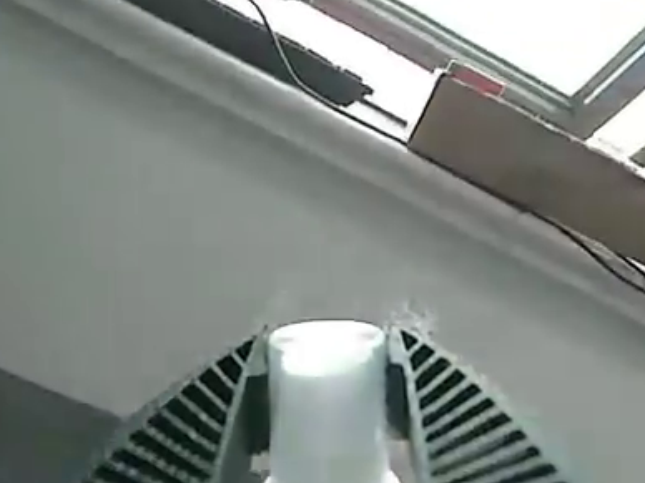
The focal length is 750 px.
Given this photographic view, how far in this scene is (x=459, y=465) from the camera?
0.097 metres

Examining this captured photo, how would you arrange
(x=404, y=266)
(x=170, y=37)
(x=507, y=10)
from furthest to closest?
(x=507, y=10), (x=404, y=266), (x=170, y=37)

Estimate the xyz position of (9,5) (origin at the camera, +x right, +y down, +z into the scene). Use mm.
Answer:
(-185, -139, 447)

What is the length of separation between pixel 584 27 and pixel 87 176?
63.1cm

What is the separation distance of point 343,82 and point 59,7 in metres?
0.173

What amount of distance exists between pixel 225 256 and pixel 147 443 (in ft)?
1.301

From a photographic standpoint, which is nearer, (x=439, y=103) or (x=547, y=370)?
(x=439, y=103)

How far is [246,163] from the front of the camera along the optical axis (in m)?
0.477

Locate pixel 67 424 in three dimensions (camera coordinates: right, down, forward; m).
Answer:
(-0.168, 0.120, 0.496)

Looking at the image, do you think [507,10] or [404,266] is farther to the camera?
[507,10]

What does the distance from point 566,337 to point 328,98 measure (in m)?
0.232

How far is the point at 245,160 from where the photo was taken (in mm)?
476

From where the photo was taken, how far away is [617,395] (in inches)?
21.02

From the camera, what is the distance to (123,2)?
17.32 inches

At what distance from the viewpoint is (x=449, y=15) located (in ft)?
2.908

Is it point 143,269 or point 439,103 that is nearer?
point 439,103

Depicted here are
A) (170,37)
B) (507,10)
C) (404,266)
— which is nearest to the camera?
(170,37)

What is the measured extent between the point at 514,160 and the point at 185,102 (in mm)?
205

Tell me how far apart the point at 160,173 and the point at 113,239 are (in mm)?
56

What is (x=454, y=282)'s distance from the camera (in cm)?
50.4

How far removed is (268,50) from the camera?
0.464 m

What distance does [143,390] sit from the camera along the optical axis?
52.7cm

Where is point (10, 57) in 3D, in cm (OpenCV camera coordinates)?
(-18.9, -11.2, 45.8)
